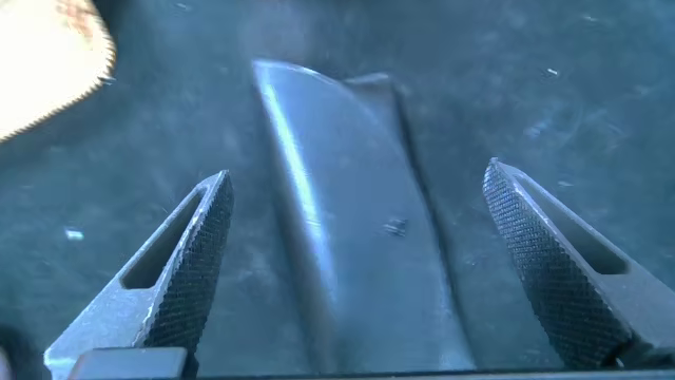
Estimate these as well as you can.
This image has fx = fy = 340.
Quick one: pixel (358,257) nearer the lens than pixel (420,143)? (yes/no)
yes
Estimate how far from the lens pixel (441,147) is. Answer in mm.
It's roughly 181 millimetres from the lens.
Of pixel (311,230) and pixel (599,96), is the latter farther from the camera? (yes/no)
yes
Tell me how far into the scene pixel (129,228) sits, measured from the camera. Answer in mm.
The camera is 173 millimetres from pixel (129,228).
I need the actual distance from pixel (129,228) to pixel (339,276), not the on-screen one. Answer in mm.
It's about 115 millimetres.
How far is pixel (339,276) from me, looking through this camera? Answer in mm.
That's 132 millimetres.
